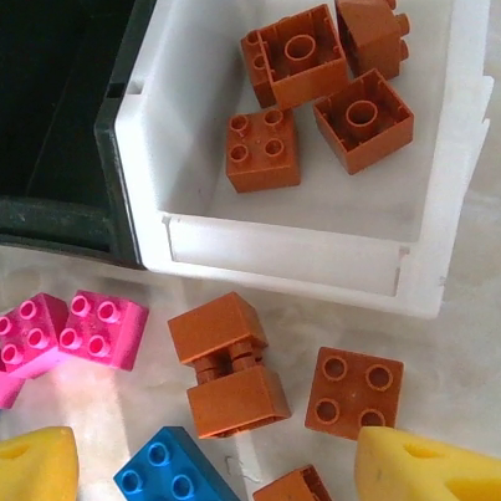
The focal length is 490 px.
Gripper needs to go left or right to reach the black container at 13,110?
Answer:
left
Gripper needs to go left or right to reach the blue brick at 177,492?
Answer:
left
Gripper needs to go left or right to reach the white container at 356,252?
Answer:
right
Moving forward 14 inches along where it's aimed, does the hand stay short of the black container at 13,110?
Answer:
nope
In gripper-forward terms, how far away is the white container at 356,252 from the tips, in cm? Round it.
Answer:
9 centimeters
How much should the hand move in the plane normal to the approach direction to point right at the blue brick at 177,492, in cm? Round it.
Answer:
1 centimeter to the left, then 9 centimeters down
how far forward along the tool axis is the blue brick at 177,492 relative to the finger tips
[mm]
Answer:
65 millimeters
